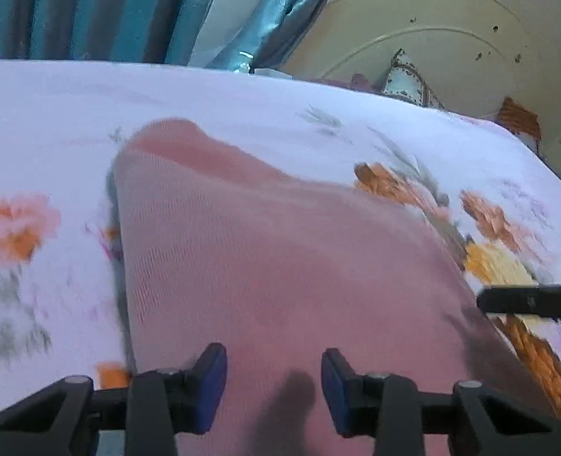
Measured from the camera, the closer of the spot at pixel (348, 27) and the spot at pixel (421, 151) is the spot at pixel (421, 151).
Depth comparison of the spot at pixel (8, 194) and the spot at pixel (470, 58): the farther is the spot at pixel (470, 58).
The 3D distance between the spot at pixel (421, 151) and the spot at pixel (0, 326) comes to 0.53 metres.
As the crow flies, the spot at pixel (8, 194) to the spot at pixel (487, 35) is 1.94 metres.
